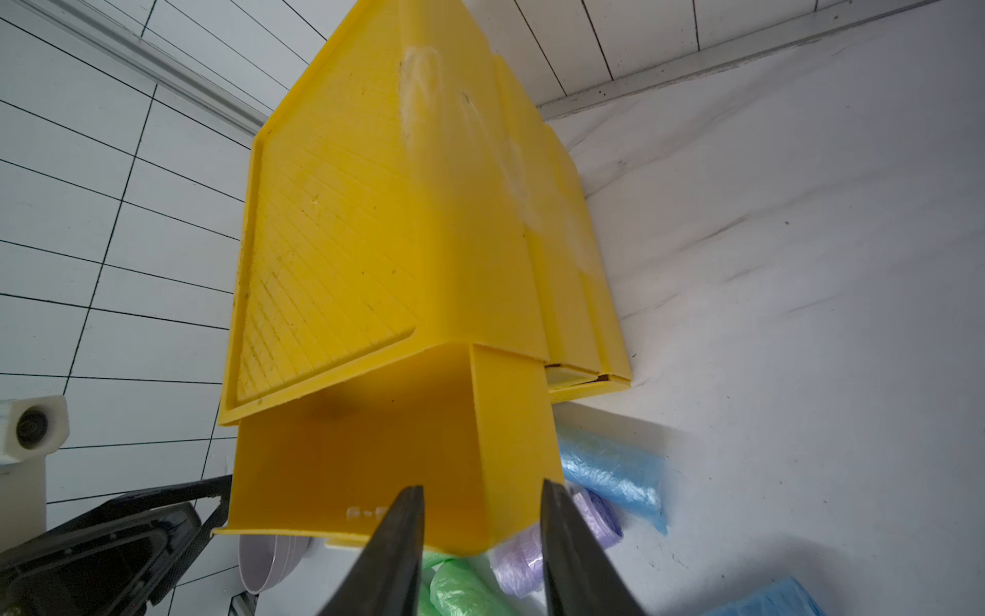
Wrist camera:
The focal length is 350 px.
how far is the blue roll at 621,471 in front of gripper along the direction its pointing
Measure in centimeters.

Approximately 10.4 centimeters

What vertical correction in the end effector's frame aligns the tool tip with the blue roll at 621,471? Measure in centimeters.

Down: 11.3 centimeters

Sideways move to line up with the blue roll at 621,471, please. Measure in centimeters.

Right: 9.6 centimeters

